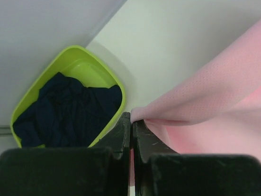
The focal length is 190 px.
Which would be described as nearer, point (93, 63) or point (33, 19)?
point (33, 19)

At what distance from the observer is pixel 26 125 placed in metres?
0.583

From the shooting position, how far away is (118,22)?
1.990ft

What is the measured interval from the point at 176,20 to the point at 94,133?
418 millimetres

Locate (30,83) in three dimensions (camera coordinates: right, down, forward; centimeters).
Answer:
(-32.7, -4.8, 59.8)

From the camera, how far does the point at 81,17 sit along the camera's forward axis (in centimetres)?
55.5

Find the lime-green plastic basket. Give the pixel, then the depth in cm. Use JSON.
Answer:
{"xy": [79, 57], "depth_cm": 59.6}

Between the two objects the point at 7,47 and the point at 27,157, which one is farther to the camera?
the point at 7,47

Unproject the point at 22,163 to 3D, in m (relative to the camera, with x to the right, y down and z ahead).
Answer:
(-0.019, 0.012, 0.033)

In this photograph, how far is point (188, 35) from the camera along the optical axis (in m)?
0.528

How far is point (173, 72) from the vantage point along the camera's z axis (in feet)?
1.729

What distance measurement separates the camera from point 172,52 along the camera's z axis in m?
0.536

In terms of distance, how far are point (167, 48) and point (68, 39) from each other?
1.019 feet

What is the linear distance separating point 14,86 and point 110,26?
0.361 metres

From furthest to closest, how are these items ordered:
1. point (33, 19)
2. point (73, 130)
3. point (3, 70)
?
1. point (73, 130)
2. point (3, 70)
3. point (33, 19)

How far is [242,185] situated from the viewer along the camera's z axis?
0.099ft

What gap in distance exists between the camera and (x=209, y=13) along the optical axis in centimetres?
51.7

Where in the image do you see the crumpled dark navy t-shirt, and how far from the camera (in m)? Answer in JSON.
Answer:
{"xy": [67, 114], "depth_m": 0.596}

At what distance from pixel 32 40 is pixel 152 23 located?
0.350 metres
